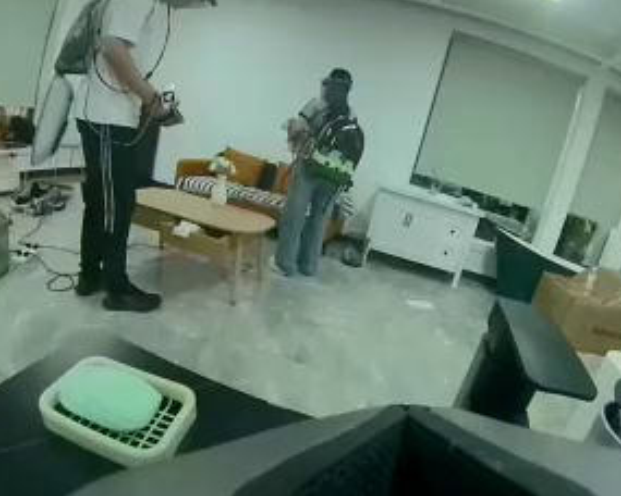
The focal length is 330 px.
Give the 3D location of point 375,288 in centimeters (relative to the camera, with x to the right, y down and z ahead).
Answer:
(50.3, 31.9, 253.3)

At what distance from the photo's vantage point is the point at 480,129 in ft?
9.759

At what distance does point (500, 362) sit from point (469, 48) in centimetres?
372.4

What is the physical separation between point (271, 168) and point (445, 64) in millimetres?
2118

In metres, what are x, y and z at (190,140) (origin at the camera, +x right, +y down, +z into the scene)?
(-1.452, -1.259, 3.890)

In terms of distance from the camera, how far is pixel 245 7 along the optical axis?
3.335 meters

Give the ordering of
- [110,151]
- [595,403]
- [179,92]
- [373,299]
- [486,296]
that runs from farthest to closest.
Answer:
1. [179,92]
2. [486,296]
3. [373,299]
4. [110,151]
5. [595,403]

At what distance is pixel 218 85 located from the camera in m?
3.630

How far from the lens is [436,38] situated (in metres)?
2.856

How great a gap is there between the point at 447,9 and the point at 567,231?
2756mm

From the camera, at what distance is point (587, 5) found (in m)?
1.738

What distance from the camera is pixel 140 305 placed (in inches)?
66.46

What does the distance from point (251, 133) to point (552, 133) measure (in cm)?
328.4

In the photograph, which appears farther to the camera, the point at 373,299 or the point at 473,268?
the point at 473,268

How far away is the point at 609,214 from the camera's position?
266.5 cm

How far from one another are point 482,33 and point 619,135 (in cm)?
189.8

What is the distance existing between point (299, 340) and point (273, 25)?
3.332 meters

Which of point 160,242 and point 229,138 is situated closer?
point 160,242

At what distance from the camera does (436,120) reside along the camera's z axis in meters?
3.100

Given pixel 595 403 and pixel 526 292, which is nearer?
pixel 595 403

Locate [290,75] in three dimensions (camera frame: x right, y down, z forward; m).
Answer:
(-0.274, -1.848, 3.374)

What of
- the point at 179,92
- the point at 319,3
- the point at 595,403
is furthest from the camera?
the point at 179,92

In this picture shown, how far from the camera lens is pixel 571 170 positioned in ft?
8.621
